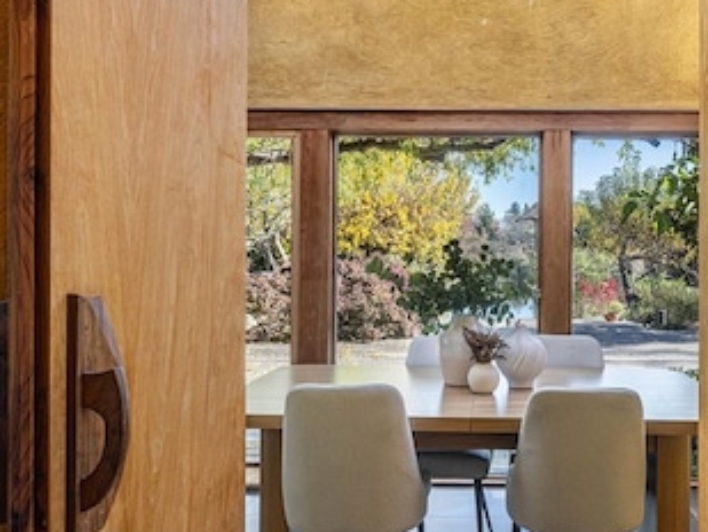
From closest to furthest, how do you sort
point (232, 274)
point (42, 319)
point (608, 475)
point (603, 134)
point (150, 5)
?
point (42, 319) → point (150, 5) → point (232, 274) → point (608, 475) → point (603, 134)

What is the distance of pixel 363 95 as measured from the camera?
4634 mm

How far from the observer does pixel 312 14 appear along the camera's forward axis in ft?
15.4

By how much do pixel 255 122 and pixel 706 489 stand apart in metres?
3.90

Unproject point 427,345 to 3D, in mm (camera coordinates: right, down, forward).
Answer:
(364, 381, 3903)

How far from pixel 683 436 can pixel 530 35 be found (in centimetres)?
264

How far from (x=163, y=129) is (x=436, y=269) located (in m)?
3.68

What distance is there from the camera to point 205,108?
1240mm

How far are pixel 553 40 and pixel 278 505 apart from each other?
2.95m

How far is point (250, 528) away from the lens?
395cm

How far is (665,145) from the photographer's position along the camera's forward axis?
14.5 feet

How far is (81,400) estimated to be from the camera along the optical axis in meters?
0.90

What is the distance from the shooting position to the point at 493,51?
450 centimetres

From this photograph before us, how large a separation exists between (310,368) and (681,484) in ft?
5.76

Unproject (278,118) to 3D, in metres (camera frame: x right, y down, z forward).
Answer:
(-0.42, -0.86, 4.73)

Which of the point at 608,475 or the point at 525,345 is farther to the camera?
the point at 525,345

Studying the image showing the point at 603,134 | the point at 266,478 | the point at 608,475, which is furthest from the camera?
the point at 603,134

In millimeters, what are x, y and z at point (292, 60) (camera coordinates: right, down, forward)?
(-342, -1187, 4705)

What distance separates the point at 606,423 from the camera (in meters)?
2.48

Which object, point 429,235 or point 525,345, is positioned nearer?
point 525,345

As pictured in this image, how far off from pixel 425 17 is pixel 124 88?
3.82 meters

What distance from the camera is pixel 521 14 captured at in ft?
14.7

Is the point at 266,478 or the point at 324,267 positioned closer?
the point at 266,478
